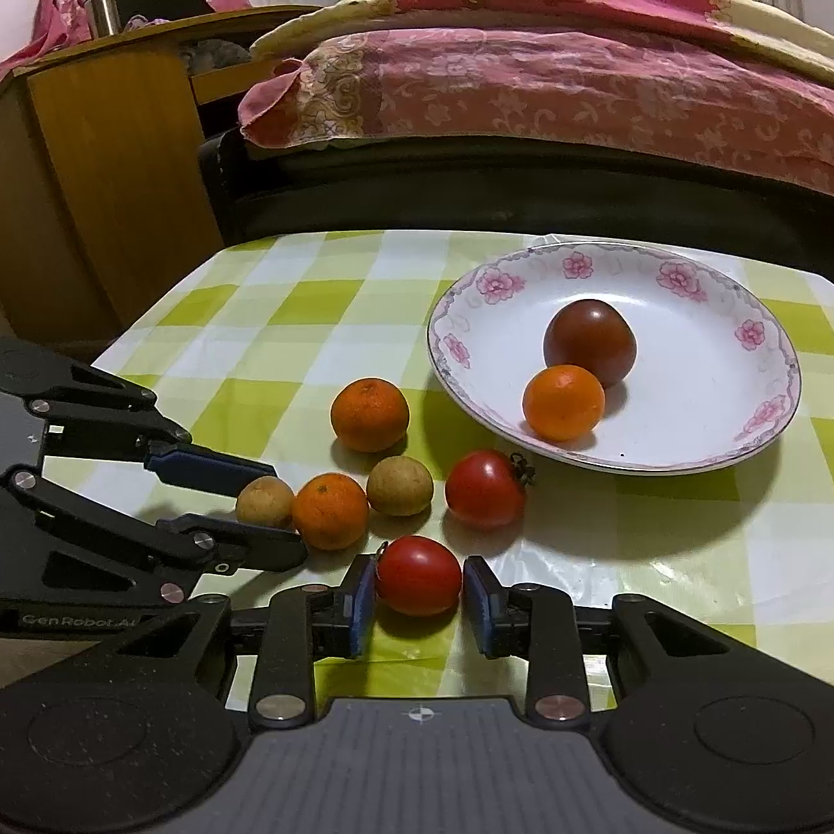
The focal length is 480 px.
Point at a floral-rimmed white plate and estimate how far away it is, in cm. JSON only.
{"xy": [711, 389], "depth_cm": 19.8}
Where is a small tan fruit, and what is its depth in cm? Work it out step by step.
Pixel: (401, 487)
Endpoints: (366, 486), (433, 486)
Size in the image = 433 - 366 = 67 px
Actual size ≈ 2.6 cm
Distance from the camera = focal length * actual size / size in the image = 480 * 2.6 / 67 = 18.6 cm
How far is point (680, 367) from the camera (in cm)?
21.2
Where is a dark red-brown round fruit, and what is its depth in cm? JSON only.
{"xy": [589, 337], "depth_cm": 18.9}
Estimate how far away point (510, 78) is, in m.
0.27
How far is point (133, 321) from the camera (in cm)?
66.4
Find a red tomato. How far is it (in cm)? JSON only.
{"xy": [419, 577], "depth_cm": 13.7}
